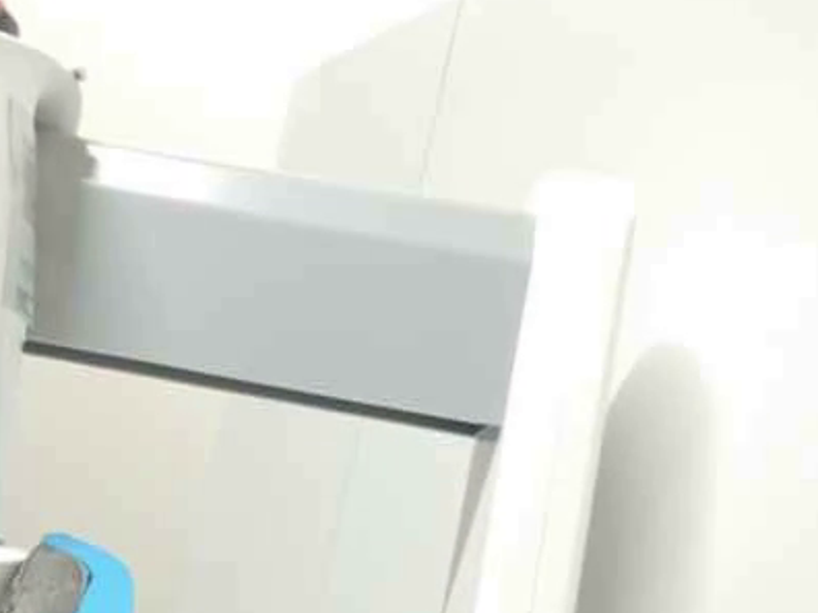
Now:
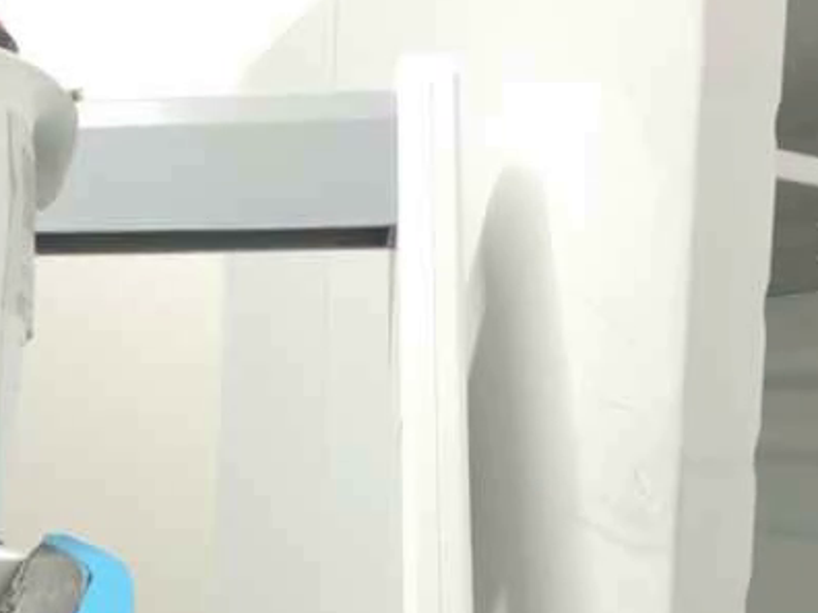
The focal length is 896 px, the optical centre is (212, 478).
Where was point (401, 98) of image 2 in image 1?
[540, 236]
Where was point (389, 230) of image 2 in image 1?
[489, 424]
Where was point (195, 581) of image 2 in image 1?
[157, 580]
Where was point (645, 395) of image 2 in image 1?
out of view
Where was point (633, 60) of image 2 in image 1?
out of view
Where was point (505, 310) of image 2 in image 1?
[617, 540]
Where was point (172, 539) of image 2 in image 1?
[141, 531]
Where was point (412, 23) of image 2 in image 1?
[557, 85]
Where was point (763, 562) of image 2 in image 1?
out of view
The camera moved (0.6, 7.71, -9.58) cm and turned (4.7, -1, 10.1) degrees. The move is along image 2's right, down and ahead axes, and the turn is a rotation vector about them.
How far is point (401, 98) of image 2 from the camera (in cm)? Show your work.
In image 1: (540, 236)
Lens distortion: small
Without the rotation = (540, 236) rotated by (-4.7, 1, -10.1) degrees = (510, 258)
Shift in y = 258 - 98 = 160 px
Pixels from centre = 258 - 478 = -220 px
Depth = (focal length · move down - pixels from centre · move ahead) / shift = (896 · 7.71 - (-220) · (-9.58)) / 160 = (6908.16 - 2107.6) / 160 = 4800.56 / 160 = 30.0 cm
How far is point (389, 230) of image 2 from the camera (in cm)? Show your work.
In image 1: (489, 424)
Lens distortion: small
Without the rotation = (489, 424) rotated by (-4.7, 1, -10.1) degrees = (498, 448)
Shift in y = 448 - 230 = 218 px
Pixels from centre = 448 - 478 = -30 px
Depth = (focal length · move down - pixels from centre · move ahead) / shift = (896 · 7.71 - (-30) · (-9.58)) / 218 = (6908.16 - 287.4) / 218 = 6620.76 / 218 = 30.4 cm
